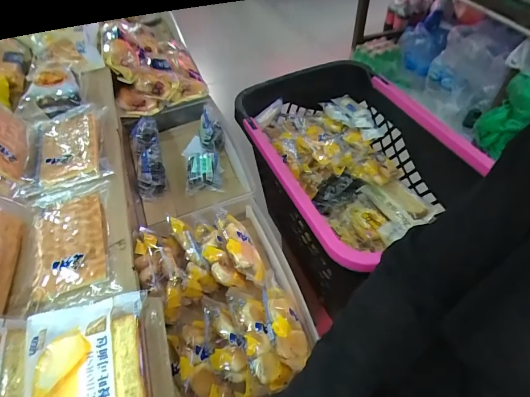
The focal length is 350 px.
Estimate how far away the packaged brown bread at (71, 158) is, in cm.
48.2
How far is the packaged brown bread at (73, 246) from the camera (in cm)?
38.9
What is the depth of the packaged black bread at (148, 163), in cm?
69.0
